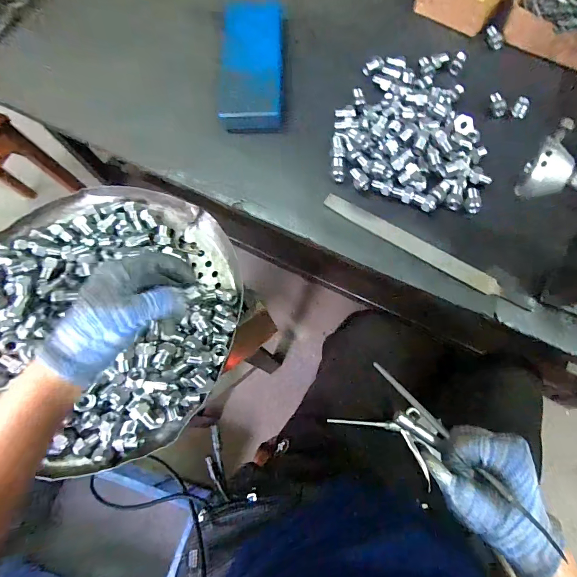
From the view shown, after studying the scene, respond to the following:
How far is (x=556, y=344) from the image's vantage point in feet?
1.306

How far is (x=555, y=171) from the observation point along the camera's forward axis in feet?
0.916

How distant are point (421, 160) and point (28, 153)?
2.820 feet

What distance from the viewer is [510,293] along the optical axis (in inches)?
16.44

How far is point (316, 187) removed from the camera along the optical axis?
1.708 feet

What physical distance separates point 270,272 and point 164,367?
2.321ft

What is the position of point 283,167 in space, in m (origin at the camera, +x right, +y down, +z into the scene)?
(-0.002, -0.182, 0.549)

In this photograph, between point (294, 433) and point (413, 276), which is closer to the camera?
point (413, 276)

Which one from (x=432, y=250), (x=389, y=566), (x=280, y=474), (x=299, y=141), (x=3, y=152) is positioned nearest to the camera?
(x=389, y=566)

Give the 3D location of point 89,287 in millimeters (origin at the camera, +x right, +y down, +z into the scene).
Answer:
(-158, -1, 320)

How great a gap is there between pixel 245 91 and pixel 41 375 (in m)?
0.457

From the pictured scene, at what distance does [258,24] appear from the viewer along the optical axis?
589mm

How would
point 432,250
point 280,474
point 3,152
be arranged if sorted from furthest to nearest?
point 3,152
point 280,474
point 432,250

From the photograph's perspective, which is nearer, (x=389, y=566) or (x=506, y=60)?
(x=389, y=566)

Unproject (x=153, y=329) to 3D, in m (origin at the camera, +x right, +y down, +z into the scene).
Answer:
(-0.165, 0.053, 0.485)

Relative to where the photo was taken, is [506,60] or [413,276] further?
[506,60]

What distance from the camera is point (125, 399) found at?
0.453 meters

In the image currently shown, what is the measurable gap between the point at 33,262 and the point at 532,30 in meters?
0.809

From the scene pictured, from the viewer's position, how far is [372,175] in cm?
48.3

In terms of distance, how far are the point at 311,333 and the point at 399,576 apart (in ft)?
2.527

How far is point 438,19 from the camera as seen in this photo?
1.890 feet

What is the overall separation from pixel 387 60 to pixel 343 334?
0.455 m

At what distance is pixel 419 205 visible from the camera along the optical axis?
0.465 m
